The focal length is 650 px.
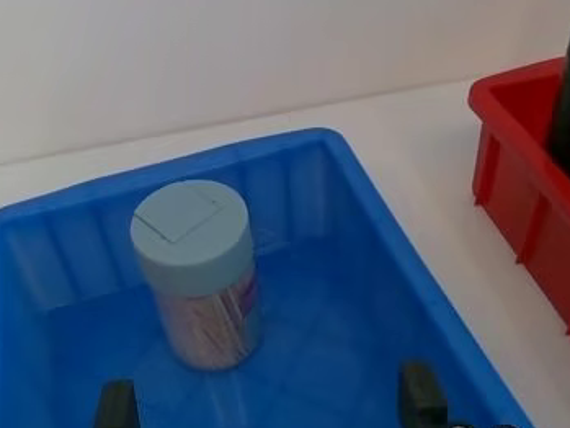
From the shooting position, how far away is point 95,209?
0.956ft

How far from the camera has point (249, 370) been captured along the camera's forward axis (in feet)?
0.984

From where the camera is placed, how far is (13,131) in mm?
403

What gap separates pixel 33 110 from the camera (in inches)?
15.60

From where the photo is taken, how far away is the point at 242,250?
254 millimetres

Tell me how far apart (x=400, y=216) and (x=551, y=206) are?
0.292 ft

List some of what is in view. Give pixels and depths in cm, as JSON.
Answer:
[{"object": "ribbed blue plastic box", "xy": [49, 280], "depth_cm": 30.7}]

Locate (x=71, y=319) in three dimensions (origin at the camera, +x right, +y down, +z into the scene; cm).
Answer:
(-10.7, 5.2, 31.7)

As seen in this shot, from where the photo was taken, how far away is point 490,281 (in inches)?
13.38

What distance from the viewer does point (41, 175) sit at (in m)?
0.407

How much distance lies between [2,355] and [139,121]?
8.74 inches

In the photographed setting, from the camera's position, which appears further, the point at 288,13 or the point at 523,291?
the point at 288,13

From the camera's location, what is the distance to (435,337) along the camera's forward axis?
0.790ft

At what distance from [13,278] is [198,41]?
0.623 feet

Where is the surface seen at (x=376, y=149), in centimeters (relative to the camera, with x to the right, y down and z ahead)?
(5.8, -4.2, 41.7)

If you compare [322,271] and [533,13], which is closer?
[322,271]

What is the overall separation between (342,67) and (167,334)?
0.229m

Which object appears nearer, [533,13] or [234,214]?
[234,214]
